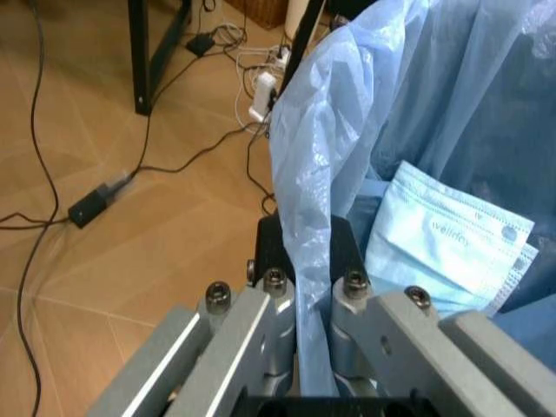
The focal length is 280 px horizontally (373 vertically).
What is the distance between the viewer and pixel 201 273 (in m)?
0.878

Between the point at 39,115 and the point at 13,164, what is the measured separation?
0.605 ft

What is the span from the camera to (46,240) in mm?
796

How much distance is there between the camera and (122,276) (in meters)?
0.804

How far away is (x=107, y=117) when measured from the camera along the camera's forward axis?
3.570 feet

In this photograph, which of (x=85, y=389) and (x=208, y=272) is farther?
(x=208, y=272)

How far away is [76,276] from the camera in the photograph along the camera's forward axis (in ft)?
2.526

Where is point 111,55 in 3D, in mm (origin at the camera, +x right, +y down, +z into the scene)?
(-766, -528, 1283)

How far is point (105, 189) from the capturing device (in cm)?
89.1

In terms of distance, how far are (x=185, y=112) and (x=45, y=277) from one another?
69.8 centimetres

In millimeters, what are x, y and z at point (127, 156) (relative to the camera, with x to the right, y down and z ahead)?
(-550, -141, 1020)

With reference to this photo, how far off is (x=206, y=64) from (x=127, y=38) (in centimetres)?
38.6

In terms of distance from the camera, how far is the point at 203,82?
4.512 feet

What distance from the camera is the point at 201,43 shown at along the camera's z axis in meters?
1.509

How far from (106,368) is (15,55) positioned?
1.074 metres

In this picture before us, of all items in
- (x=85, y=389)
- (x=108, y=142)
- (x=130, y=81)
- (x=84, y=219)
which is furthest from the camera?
(x=130, y=81)

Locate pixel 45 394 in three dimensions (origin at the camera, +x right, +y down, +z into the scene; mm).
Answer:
(-526, 317, 627)

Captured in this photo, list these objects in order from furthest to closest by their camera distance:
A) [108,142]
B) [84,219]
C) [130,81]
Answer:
[130,81], [108,142], [84,219]

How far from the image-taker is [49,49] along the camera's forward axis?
117.1 cm

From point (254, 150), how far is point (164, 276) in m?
0.571

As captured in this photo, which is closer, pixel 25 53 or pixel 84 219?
pixel 84 219

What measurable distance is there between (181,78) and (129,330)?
36.66 inches

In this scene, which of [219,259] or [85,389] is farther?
[219,259]
